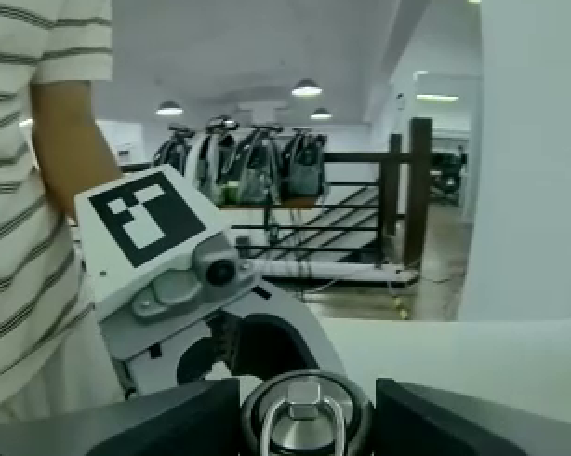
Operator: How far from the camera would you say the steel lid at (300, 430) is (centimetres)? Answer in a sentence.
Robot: The z-distance from the camera to the steel lid at (300, 430) is 7.9 cm.
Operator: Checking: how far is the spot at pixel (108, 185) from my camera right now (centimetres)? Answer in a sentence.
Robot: Measured from the camera, the spot at pixel (108, 185) is 14.9 cm away.
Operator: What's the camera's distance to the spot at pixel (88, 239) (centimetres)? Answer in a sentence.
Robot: The picture puts the spot at pixel (88, 239) at a depth of 12.7 cm.
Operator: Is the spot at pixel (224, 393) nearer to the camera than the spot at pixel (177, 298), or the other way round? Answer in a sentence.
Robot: For the spot at pixel (177, 298) versus the spot at pixel (224, 393), closer to the camera is the spot at pixel (224, 393).
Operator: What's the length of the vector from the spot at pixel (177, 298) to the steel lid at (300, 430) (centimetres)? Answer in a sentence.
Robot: The real-world distance between the spot at pixel (177, 298) and the steel lid at (300, 430) is approximately 9.6 cm.
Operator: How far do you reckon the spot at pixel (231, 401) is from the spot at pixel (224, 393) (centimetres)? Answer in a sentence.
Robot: The distance of the spot at pixel (231, 401) from the spot at pixel (224, 393) is about 0.4 cm.
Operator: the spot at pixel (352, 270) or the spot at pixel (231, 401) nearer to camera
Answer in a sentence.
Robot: Looking at the spot at pixel (352, 270) and the spot at pixel (231, 401), the camera sits closer to the spot at pixel (231, 401).
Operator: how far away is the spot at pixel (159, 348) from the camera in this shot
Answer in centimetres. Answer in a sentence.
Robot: Looking through the camera, the spot at pixel (159, 348) is about 13.7 cm away.
